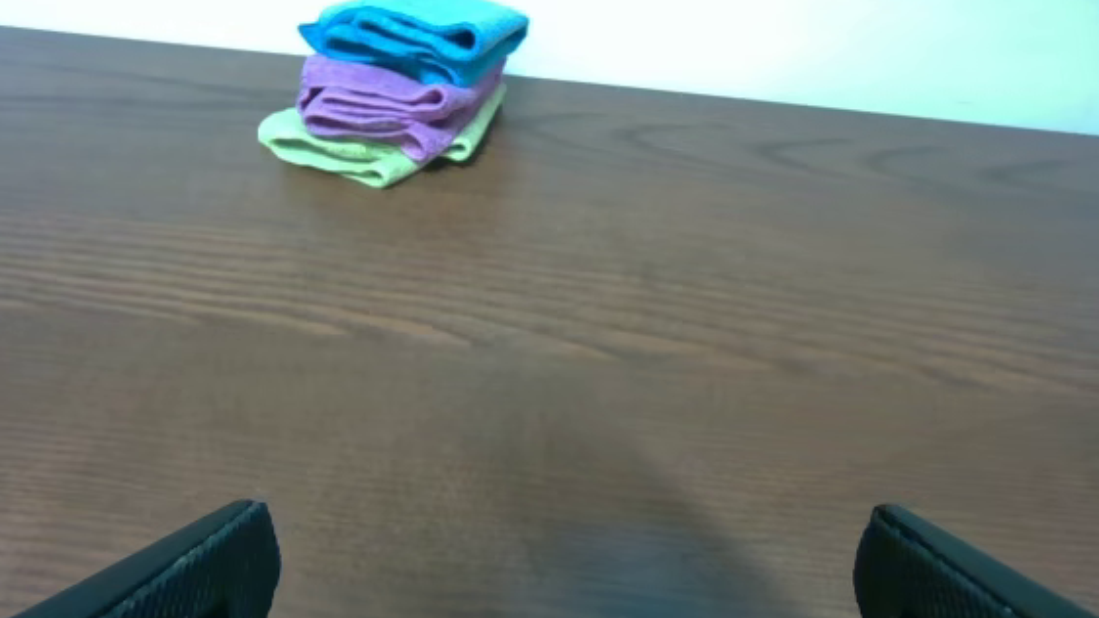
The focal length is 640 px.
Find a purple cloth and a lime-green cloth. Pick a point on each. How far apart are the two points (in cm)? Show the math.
Purple cloth: pixel (358, 102), depth ~ 41.0 cm
Lime-green cloth: pixel (372, 163), depth ~ 42.1 cm
Gap across the image ~ 3.7 cm
Depth gap = 42.1 - 41.0 = 1.1 cm
Total distance = sqrt(gap across the image**2 + depth gap**2) = sqrt(3.7**2 + 1.1**2) = 3.9 cm
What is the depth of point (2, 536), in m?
0.23
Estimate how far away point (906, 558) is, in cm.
8.2
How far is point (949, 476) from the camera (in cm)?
29.2
